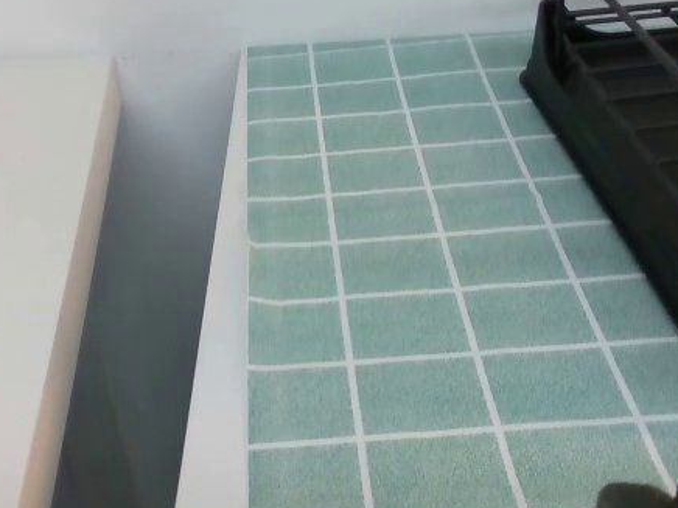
For this photo, is point [207, 20] or point [316, 434] closer to the camera?
point [316, 434]
Range to point [3, 101]? [inches]
22.1 in
How far off is point [604, 395] from point [176, 142]? [inches]
14.8 in
Which is nearest the camera out of point [512, 2] and point [604, 395]?
point [604, 395]
51 in: is point [176, 142] farther than that from the camera?
nope
Would you say point [232, 400] sits under 6.6 in away from the camera?
nope
how far is it point [3, 101] to point [207, 20]
[inches]
5.2 in
Estimate, in the real 3D scene, the distance from point [512, 2] to point [232, 400]. [inches]
13.8 in
